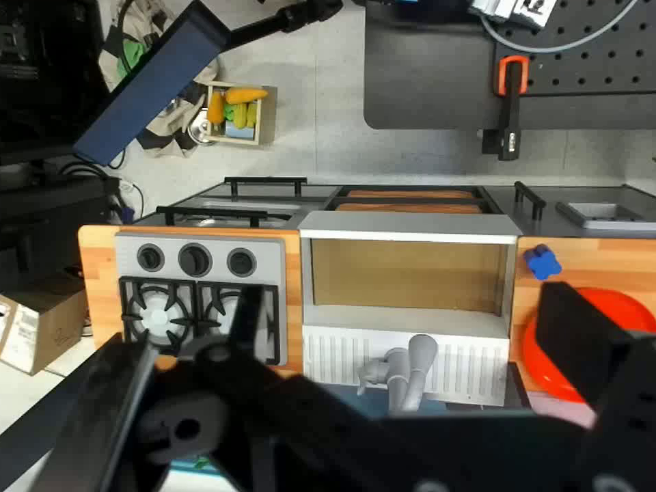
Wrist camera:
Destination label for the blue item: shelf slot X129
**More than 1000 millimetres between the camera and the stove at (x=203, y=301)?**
no

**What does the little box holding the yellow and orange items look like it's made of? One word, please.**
wood

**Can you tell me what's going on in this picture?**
A robot's camera looks down on a toy-like kitchen set with wooden counters, an open shelf and a red round item, with a small box of colorful play food on the floor nearby.

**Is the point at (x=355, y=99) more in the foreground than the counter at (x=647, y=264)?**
no

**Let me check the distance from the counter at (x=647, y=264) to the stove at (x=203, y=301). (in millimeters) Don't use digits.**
six hundred eighty-seven millimetres

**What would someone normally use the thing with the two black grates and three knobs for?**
cooking food

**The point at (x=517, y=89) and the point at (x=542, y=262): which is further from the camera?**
the point at (x=542, y=262)

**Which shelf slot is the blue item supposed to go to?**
slot X129

